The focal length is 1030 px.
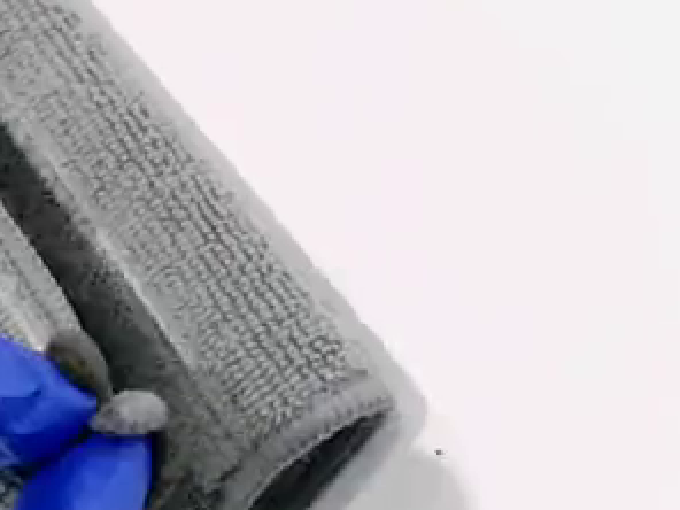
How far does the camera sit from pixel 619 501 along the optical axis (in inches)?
6.13

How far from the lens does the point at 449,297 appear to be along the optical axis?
6.25 inches

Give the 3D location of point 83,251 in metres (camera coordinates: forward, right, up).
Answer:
(0.158, -0.040, 0.001)

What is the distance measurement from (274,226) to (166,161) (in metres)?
0.020

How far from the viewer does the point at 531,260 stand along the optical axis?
154mm

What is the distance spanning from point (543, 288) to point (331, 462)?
44 mm

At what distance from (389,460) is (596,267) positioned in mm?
44

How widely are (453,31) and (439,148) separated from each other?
16 millimetres

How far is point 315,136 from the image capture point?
16.2 centimetres

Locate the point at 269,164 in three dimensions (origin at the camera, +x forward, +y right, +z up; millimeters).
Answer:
(165, -11, 14)

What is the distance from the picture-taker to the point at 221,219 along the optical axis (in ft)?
0.512

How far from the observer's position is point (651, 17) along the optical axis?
0.143 m

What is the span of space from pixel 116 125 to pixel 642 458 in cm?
9.3

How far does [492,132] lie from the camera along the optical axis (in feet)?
0.499

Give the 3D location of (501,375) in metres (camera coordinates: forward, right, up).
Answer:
(0.159, 0.024, -0.018)

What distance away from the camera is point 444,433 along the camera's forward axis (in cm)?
16.3

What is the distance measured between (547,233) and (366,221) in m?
0.027

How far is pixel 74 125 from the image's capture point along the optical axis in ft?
0.533
